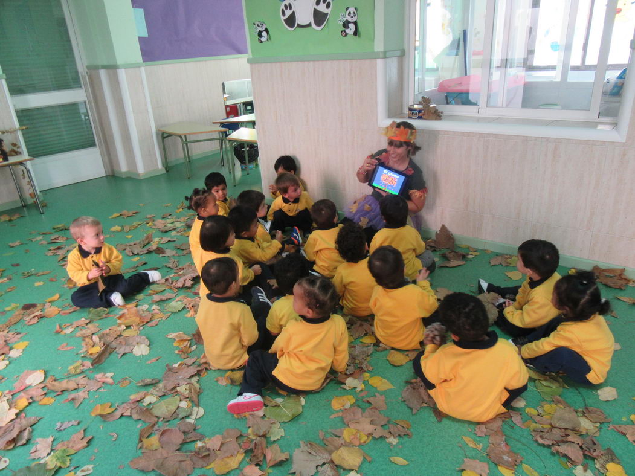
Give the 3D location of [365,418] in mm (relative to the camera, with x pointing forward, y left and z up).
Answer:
(2398, -260, -972)

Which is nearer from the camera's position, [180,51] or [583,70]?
[583,70]

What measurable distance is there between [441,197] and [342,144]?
118cm

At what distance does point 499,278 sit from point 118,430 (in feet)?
9.67

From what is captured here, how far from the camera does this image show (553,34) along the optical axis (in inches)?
163

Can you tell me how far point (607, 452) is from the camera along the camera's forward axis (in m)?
2.12

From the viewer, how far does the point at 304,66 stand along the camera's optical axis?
15.3 ft

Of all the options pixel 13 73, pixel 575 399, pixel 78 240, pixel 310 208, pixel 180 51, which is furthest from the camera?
pixel 180 51

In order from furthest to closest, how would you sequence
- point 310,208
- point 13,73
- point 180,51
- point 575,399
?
point 180,51
point 13,73
point 310,208
point 575,399

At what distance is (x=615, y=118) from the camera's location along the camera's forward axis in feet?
11.8

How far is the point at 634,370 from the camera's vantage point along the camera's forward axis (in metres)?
2.63

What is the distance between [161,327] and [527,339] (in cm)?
256

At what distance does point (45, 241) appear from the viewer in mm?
5008

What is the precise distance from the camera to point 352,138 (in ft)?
15.1

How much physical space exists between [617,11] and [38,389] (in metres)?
4.86

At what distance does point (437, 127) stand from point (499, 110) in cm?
60

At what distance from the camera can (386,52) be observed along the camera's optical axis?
4078 millimetres

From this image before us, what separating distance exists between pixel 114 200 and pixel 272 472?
16.8ft

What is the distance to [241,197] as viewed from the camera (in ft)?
13.9

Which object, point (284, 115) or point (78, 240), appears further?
point (284, 115)

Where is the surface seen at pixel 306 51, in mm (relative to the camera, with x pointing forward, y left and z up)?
(4590, 118, 1922)

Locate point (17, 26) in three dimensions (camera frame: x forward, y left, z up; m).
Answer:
(6.06, 4.09, 2.88)

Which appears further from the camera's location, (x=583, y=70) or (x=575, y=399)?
(x=583, y=70)
